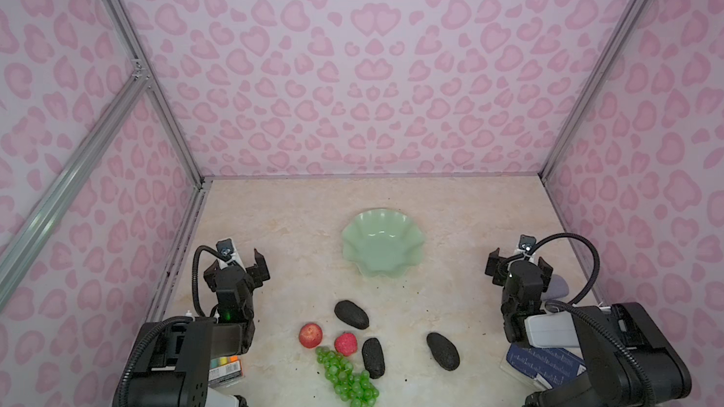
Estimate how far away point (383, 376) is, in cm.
81.4
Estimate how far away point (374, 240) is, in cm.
106.3
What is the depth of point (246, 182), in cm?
122.8
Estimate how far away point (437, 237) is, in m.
1.073
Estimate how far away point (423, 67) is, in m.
0.983
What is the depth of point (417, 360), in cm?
85.1
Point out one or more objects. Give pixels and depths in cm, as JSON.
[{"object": "green fake grape bunch", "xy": [357, 389], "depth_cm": 76.0}, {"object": "red fake apple", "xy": [310, 335], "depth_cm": 84.6}, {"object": "pink fake strawberry", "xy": [346, 344], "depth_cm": 83.0}, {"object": "green wavy fruit bowl", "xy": [380, 241], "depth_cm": 105.5}, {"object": "small colourful box", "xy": [226, 368], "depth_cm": 82.9}, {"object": "blue card packet", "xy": [548, 366], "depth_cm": 82.1}]
